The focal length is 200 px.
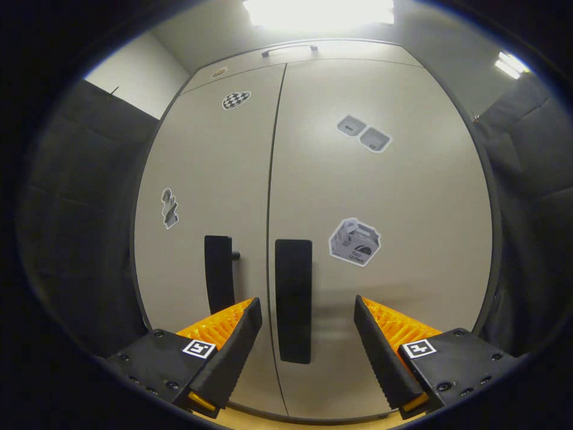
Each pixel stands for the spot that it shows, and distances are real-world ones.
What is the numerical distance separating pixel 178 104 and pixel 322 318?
1.665 feet

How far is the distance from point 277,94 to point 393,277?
0.280 metres

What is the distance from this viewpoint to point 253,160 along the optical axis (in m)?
0.197

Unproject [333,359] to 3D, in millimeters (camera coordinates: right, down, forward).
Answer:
(43, 172, 140)

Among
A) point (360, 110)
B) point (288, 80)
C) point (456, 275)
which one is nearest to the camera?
point (456, 275)

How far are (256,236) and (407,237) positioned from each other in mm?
139

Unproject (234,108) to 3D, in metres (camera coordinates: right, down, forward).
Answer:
(-0.080, -0.170, 0.227)

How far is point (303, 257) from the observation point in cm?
13.5

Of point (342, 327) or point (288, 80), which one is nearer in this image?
point (342, 327)

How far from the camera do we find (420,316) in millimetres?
122

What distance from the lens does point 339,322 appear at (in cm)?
14.7

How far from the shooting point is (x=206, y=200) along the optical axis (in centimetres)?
20.9

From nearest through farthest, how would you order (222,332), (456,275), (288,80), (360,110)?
(222,332) < (456,275) < (360,110) < (288,80)

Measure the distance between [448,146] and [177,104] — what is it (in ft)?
1.654

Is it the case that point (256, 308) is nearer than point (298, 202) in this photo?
Yes

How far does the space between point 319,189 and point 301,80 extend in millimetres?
194

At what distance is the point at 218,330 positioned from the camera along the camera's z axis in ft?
0.292

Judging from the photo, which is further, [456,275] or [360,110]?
[360,110]

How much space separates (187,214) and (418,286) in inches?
10.47

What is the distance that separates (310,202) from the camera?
174 mm

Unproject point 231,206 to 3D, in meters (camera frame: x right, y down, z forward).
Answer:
(-0.058, -0.010, 0.195)

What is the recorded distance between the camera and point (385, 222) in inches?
5.89

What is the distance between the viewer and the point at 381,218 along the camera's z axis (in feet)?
0.497
